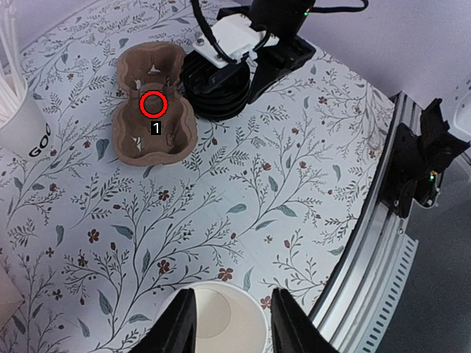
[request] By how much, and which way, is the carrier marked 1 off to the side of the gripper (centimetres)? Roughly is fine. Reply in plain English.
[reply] Laterally, the carrier marked 1 lies away from the gripper tips by 11 cm left.
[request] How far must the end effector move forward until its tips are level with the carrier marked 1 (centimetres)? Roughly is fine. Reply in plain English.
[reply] Measured along the approach axis, the fingertips are short of the carrier marked 1 by 25 cm.
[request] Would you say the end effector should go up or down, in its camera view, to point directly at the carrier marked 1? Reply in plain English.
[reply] Judging by the wrist camera, the tool tip reaches alignment with the carrier marked 1 by moving up.
